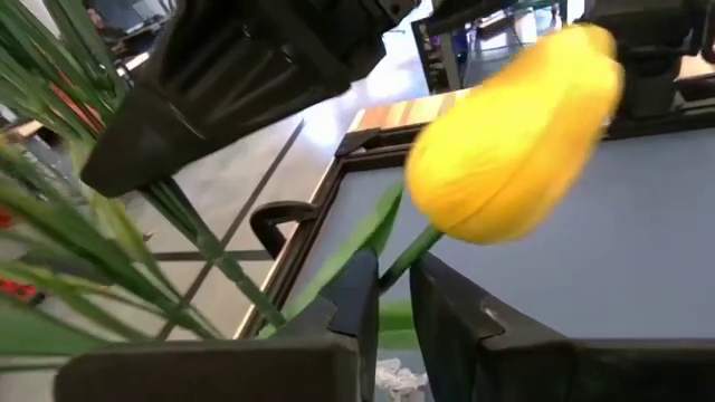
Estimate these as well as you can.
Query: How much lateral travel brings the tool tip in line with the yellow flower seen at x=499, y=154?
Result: 2 cm to the right
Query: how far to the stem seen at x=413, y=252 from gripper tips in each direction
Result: 0 cm to the right, 1 cm up, 1 cm back
